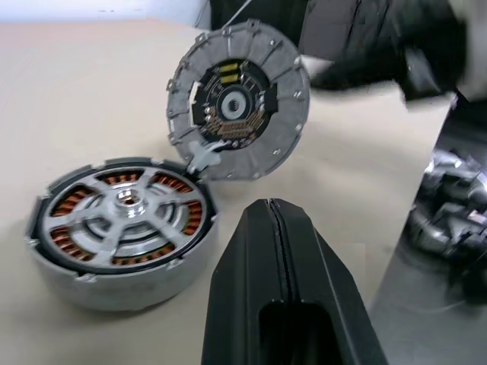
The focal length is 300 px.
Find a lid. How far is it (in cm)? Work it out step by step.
Pixel: (239, 87)
Edge pixels: (238, 25), (238, 178)
Apparent size = 178 − 25 = 153 px
Physical size ≈ 9.1 cm
Distance from the camera = focal length × physical size ÷ apparent size = 300 × 9.1 ÷ 153 = 17.8 cm
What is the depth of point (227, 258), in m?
0.07
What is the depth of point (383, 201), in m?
0.23
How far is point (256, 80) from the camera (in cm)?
17.9
